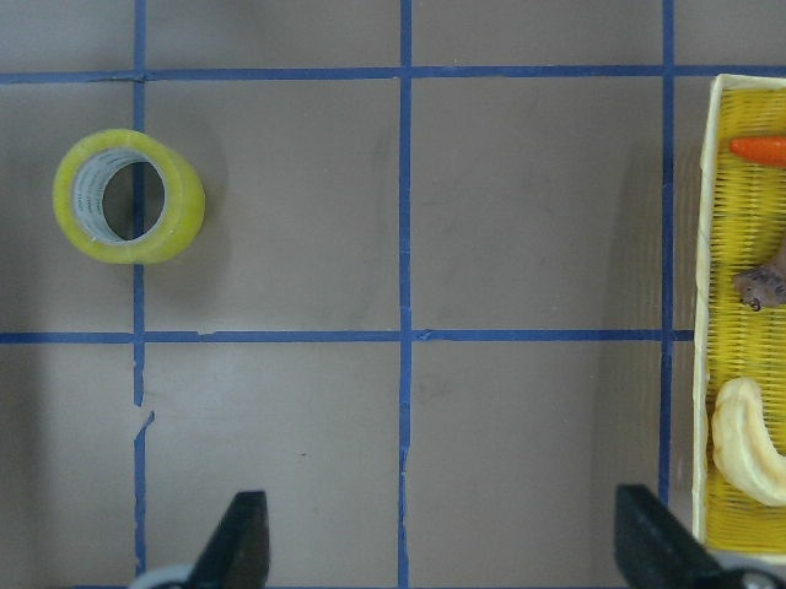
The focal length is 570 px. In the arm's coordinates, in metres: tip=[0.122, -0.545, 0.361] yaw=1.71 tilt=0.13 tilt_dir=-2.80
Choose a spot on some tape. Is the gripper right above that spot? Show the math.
Tape: at (102, 153)
Going straight down, the gripper lands at: (421, 371)
Error right in the picture ~ -0.263 m
Error up in the picture ~ 0.189 m
Picture right, in the arm's axes = (cos(yaw), sin(yaw)) = (cos(1.71), sin(1.71)) = (-0.139, 0.990)
Picture up, in the arm's axes = (-sin(yaw), cos(yaw)) = (-0.990, -0.139)
Move = error right * picture right + error up * picture up = -0.263 * (-0.139, 0.990) + 0.189 * (-0.990, -0.139) = (-0.151, -0.287) m
Target = tip + move = (0.122, -0.545) + (-0.151, -0.287) = (-0.029, -0.832) m
Distance to move = sqrt((-0.151)**2 + (-0.287)**2) = 0.324 m
Lined up (within 0.02 m)? 0.324 >= 0.02, so no
